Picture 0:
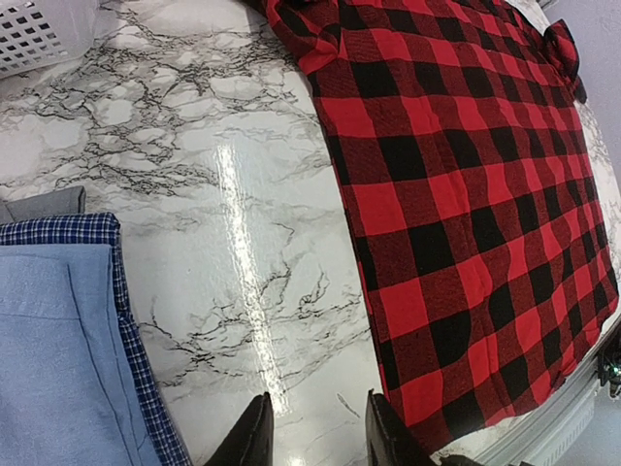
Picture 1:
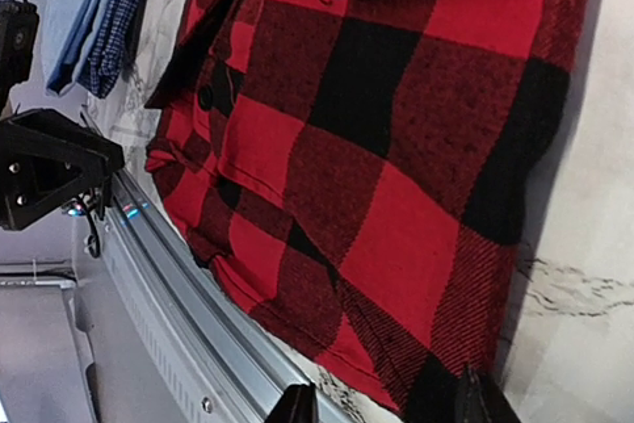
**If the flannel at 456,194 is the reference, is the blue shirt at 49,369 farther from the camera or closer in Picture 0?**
closer

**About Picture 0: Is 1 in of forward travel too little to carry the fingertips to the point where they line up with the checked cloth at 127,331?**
yes

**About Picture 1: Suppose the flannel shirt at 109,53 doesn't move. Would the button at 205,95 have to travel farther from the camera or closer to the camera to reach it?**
farther

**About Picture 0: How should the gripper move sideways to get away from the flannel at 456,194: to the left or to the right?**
left

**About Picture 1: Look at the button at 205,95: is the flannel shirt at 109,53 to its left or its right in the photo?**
left

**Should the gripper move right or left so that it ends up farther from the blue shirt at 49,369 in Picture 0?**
right

